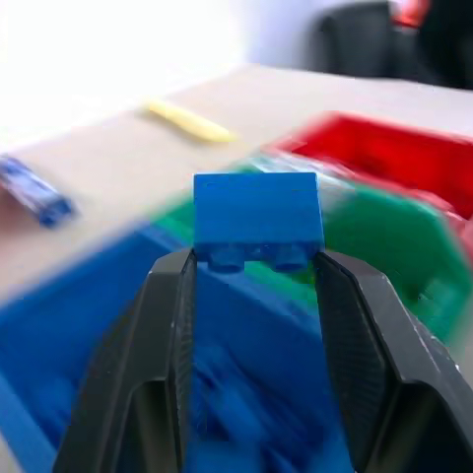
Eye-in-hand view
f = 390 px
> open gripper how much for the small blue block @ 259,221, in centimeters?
3.1 cm
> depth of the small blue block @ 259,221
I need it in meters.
0.096 m
